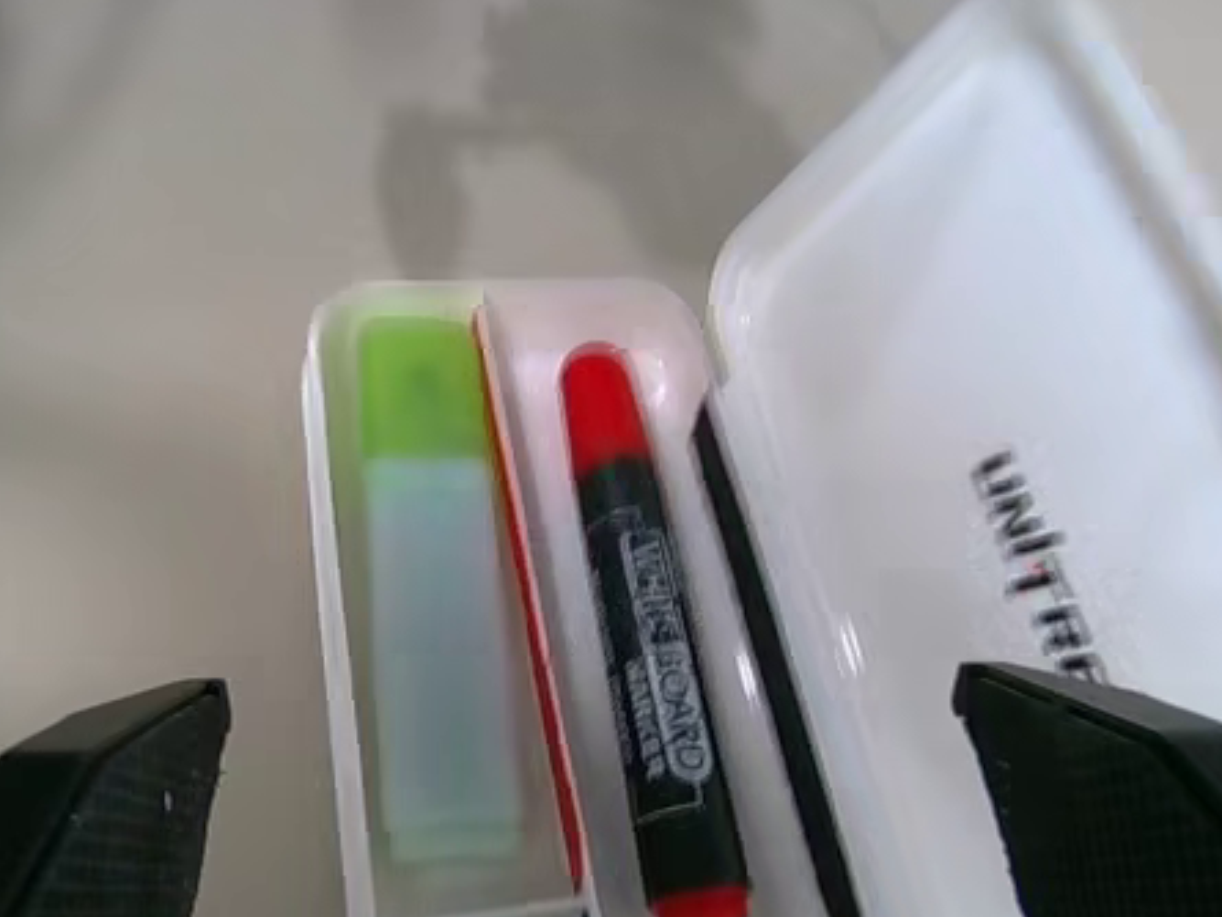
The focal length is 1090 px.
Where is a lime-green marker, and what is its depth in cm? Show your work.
Pixel: (437, 613)
Opposite edges: (371, 592), (503, 585)
Apparent size = sqrt((503 - 371)^2 + (592 - 585)^2) = 132 px
Physical size ≈ 2.6 cm
Distance = focal length * physical size / apparent size = 1090 * 2.6 / 132 = 21.5 cm
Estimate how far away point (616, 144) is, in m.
0.30
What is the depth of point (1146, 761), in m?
0.07
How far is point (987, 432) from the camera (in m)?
0.19
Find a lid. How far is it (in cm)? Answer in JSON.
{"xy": [1031, 432], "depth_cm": 18.2}
